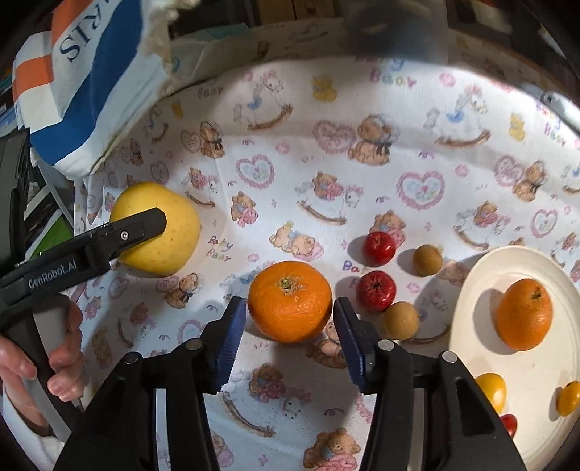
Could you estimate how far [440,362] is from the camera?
0.186 ft

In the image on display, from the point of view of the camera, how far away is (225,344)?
74mm

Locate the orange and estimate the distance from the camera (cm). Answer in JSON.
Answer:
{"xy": [290, 301], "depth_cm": 11.1}

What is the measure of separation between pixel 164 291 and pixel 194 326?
55 mm

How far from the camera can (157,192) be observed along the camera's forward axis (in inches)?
5.82

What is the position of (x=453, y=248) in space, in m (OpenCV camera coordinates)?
(0.134, 0.003, 0.148)

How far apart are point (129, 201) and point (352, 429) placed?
21.0cm

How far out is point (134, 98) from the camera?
94mm

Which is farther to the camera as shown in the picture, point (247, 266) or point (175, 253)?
point (247, 266)

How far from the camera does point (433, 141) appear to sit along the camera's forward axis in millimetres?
108

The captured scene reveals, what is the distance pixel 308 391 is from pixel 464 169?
0.568ft

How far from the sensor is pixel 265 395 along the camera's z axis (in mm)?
110

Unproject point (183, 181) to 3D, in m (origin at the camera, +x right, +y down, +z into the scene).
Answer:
(-0.116, -0.069, 0.216)

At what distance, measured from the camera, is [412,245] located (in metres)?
0.162

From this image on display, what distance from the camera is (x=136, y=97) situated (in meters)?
0.093

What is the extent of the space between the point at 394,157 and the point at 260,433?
19.0 centimetres

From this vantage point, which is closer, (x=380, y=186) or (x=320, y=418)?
(x=320, y=418)

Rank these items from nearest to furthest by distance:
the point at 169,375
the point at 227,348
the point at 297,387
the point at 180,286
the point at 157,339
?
the point at 169,375, the point at 227,348, the point at 297,387, the point at 157,339, the point at 180,286
